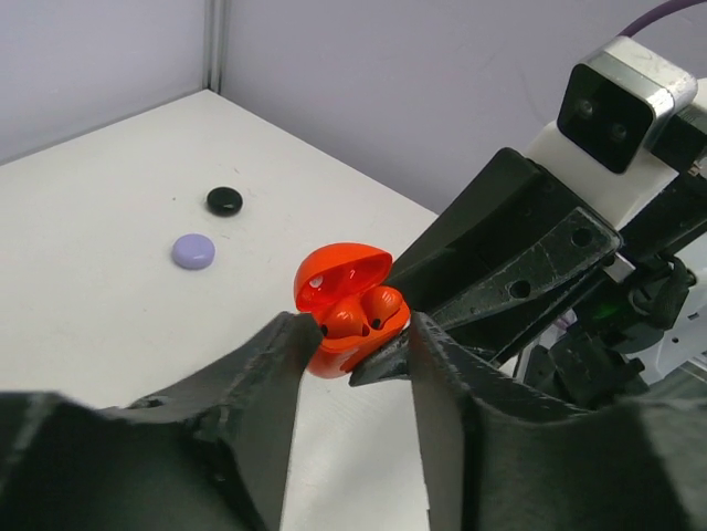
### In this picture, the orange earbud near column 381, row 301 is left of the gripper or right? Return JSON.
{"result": "right"}

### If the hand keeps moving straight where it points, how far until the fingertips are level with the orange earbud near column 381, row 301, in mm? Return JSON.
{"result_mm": 17}

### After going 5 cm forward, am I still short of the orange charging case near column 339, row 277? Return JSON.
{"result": false}

